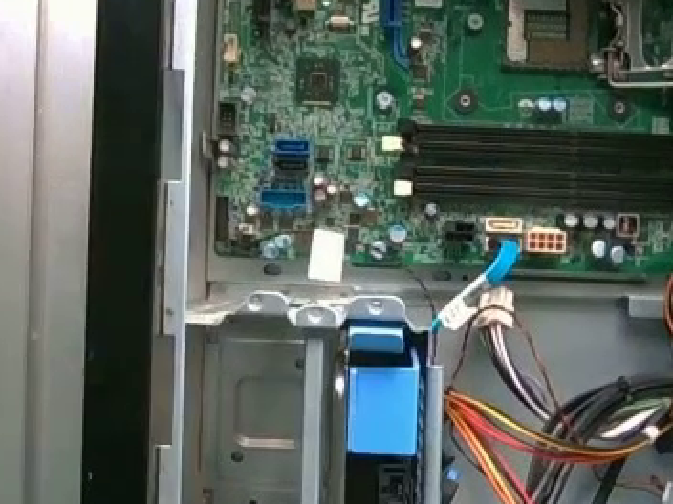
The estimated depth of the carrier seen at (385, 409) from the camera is 23 centimeters.
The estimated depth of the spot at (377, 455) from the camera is 23 centimeters.
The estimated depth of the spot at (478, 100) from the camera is 37 centimeters.
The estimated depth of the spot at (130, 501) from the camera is 21 centimeters.
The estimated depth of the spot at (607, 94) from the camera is 37 centimeters.
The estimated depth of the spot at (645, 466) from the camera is 38 centimeters.
